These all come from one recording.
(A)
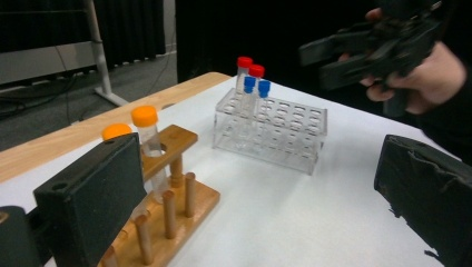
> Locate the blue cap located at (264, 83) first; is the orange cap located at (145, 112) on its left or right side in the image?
Left.
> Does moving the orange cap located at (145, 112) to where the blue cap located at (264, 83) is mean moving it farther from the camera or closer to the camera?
Farther.
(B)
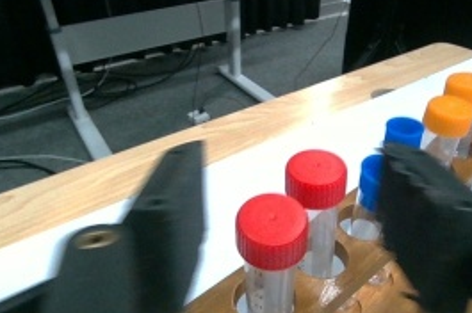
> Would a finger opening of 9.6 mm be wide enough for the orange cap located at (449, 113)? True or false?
False.
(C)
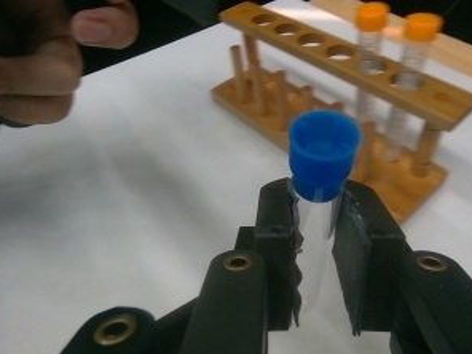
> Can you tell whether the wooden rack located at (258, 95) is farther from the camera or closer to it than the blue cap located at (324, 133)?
Farther.
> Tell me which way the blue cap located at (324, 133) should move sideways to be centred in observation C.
Left.
